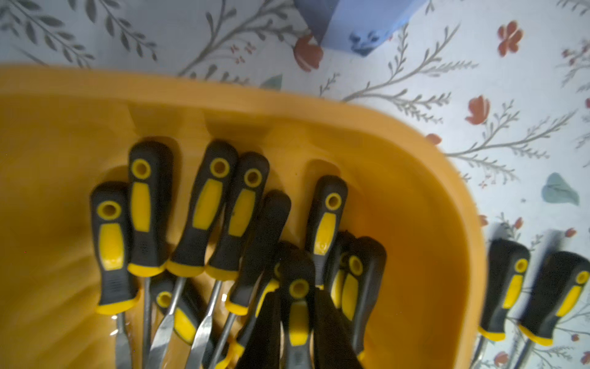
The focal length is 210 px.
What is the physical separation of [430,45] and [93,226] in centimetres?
19.2

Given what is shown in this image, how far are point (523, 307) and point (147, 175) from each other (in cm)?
24.9

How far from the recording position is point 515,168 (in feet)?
0.425

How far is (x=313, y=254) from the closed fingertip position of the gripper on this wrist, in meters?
0.022

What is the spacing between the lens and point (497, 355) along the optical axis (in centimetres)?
14.8

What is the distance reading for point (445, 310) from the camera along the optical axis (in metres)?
0.067

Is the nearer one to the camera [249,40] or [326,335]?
[326,335]

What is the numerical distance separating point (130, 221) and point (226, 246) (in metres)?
0.048

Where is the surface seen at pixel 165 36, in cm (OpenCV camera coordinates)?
(-6.3, -6.8, 10.1)

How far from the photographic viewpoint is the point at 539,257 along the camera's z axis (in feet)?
0.462

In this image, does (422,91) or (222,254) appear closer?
(222,254)

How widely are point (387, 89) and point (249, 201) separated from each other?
0.310 feet

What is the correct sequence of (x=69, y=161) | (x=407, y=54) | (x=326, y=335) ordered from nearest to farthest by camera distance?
(x=326, y=335), (x=69, y=161), (x=407, y=54)

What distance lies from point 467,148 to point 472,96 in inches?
1.12

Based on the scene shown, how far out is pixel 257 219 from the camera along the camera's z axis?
0.330 feet

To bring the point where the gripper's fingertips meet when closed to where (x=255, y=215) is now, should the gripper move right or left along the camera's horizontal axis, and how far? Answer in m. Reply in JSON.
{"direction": "left", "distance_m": 0.019}

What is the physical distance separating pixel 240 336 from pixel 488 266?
161 millimetres

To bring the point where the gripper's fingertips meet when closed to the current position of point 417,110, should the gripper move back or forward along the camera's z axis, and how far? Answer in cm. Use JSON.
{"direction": "forward", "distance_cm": 2.3}

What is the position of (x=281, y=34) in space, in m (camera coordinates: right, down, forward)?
(-0.007, -0.072, 0.106)

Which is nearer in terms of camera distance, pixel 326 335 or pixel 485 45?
pixel 326 335

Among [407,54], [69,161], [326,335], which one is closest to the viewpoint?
[326,335]

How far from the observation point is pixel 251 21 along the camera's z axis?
104mm

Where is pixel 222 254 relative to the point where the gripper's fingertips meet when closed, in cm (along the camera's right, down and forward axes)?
(-3.4, -2.0, 0.2)

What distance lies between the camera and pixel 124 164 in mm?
104

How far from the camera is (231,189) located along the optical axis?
9.6 centimetres

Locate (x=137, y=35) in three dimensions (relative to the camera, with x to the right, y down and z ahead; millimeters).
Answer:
(-76, -68, 100)

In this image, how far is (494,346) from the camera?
0.483ft
